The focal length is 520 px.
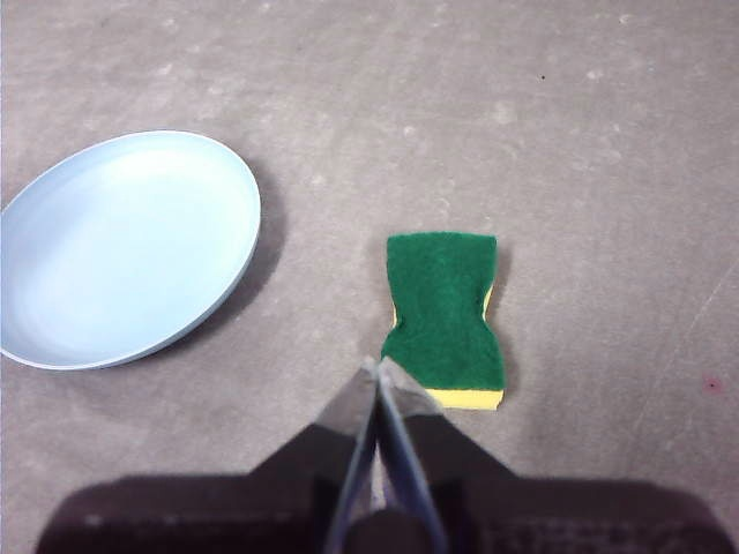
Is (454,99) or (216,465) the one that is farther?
(454,99)

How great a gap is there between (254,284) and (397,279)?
109 millimetres

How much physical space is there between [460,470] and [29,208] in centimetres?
41.2

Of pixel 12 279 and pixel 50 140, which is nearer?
pixel 12 279

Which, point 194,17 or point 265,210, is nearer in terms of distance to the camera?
point 265,210

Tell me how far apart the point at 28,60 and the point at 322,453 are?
607 millimetres

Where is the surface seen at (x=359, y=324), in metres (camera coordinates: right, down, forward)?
(-0.012, 0.031, 0.327)

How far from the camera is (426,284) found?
29.6cm

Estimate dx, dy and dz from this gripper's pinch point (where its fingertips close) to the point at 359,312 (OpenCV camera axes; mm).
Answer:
(-12, -2, 198)

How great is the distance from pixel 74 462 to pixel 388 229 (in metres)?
0.238

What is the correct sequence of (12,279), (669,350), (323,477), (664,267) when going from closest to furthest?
(323,477)
(669,350)
(664,267)
(12,279)

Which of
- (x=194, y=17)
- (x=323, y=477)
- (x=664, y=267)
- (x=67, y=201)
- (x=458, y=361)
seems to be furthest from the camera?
(x=194, y=17)

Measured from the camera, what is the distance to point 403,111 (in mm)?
426

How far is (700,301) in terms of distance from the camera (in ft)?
1.018

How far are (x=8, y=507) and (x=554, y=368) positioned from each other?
1.042 ft

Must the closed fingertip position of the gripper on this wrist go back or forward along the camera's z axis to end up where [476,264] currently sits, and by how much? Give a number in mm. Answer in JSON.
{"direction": "forward", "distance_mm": 165}

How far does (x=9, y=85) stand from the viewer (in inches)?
19.76

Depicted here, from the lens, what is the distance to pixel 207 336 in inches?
13.16

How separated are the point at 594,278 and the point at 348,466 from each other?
11.08 inches

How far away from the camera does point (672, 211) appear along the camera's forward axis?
1.136 feet

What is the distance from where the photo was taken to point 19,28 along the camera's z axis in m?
0.559

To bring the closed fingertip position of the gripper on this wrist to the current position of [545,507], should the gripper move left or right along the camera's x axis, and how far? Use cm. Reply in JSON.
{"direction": "right", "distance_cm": 1.8}

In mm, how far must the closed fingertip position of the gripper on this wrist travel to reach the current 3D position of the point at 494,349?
156

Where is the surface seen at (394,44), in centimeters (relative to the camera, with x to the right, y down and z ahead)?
(1.4, -21.1, 47.5)

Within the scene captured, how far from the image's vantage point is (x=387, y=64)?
1.512ft

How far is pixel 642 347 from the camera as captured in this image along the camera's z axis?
0.982 ft

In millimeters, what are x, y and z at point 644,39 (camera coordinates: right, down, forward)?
(225, -199, 441)
